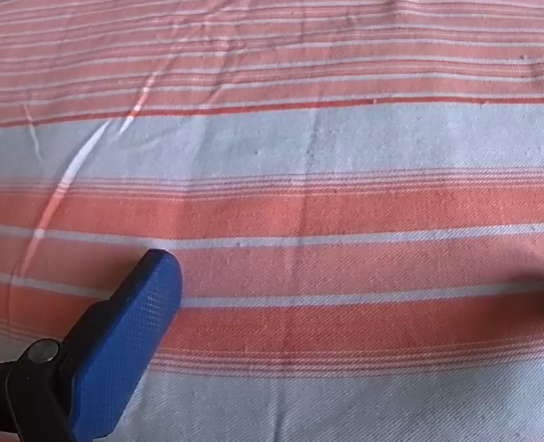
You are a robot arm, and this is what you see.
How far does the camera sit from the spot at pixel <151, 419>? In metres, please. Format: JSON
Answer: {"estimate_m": 0.104}
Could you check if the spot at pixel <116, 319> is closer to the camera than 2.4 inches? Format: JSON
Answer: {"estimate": false}
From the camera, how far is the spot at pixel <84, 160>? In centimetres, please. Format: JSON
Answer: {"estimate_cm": 14.1}
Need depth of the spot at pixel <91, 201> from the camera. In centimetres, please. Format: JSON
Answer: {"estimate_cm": 13.4}
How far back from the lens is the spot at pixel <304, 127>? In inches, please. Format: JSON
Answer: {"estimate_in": 5.3}
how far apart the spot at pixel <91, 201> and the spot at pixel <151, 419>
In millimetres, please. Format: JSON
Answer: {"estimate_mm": 68}
